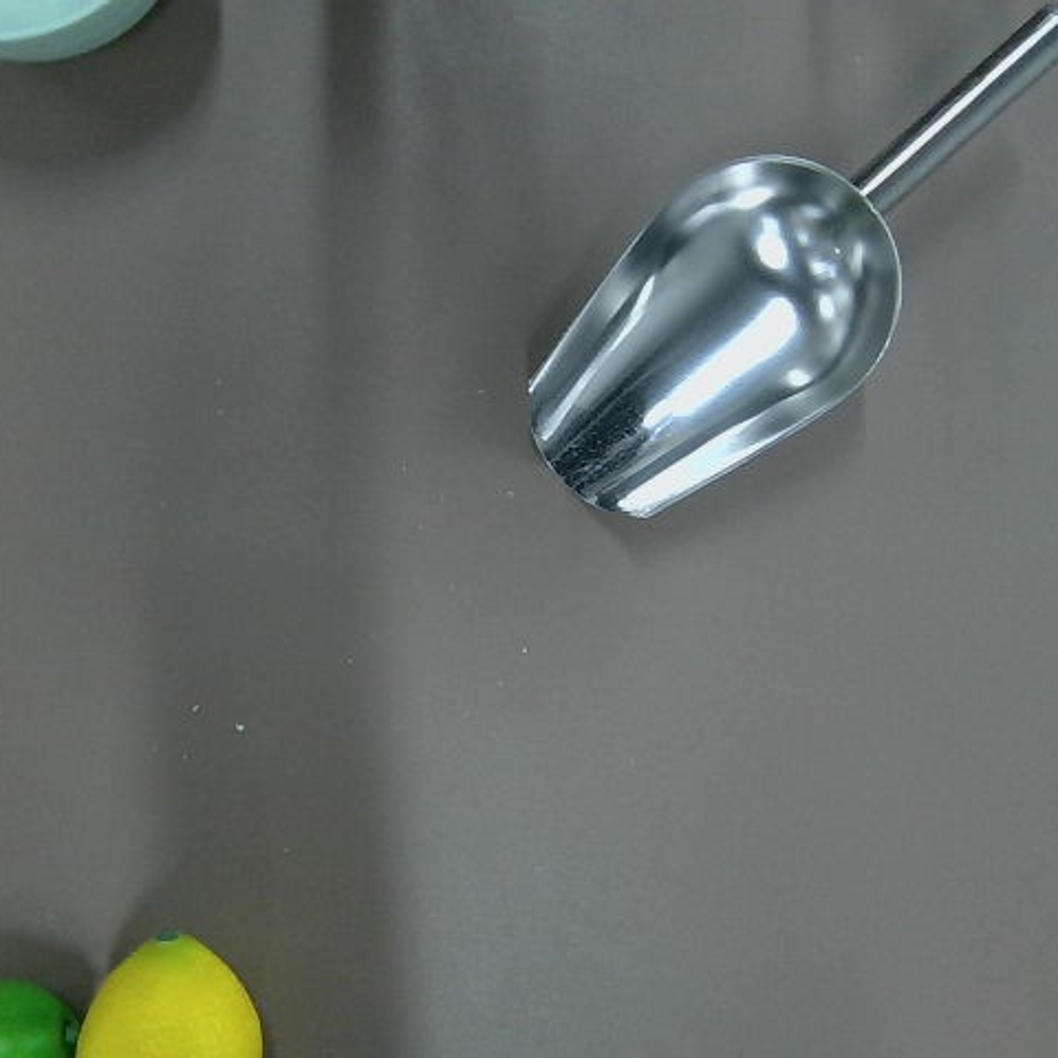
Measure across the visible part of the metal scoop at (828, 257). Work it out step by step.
Physical size ≈ 8.2 cm
Edge pixels: (735, 164), (894, 323)
Apparent size = √((894 - 735)² + (323 - 164)²) = 225 px
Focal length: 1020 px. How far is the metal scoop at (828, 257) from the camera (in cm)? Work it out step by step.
Depth = focal length × physical size / apparent size = 1020 × 8.2 / 225 = 37.2 cm
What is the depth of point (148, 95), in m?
0.41
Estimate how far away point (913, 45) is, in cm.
40.9
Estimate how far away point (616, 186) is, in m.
0.41
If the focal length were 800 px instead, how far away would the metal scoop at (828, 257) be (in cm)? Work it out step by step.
Depth = focal length × physical size / apparent size = 800 × 8.2 / 225 = 29.2 cm
